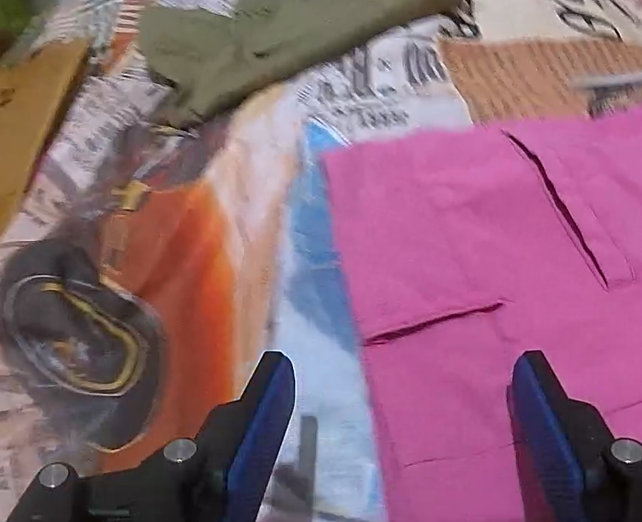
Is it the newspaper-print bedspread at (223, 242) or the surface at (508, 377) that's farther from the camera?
the newspaper-print bedspread at (223, 242)
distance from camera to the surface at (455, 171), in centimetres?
Close to 19.4 cm.
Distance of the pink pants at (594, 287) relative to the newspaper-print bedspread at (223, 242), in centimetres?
~19.4 cm
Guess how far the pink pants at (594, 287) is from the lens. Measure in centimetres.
14.7 cm from the camera.
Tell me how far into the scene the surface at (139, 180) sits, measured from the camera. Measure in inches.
It's roughly 13.4 in from the lens.
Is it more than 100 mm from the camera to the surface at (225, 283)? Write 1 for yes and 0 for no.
1
